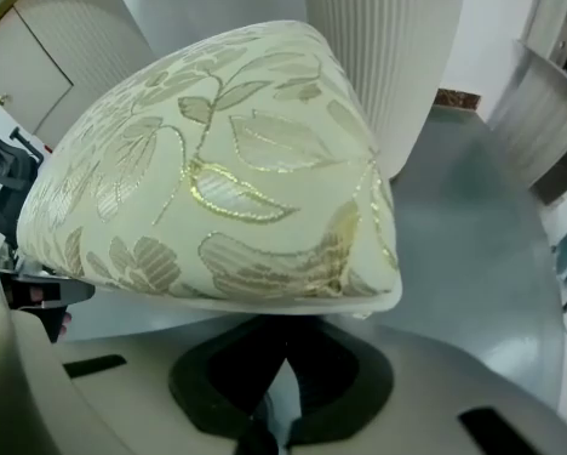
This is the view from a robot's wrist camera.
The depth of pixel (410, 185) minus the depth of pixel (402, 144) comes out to 12.1 centimetres.
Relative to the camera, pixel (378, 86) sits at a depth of 24.2 centimetres.
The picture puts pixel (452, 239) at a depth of 40.6 centimetres.
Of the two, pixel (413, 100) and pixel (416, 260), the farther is pixel (416, 260).
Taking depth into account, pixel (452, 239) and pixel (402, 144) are 30.6 centimetres apart.
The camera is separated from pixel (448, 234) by 41.2 centimetres.
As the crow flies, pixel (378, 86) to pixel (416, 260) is 41.4 centimetres.
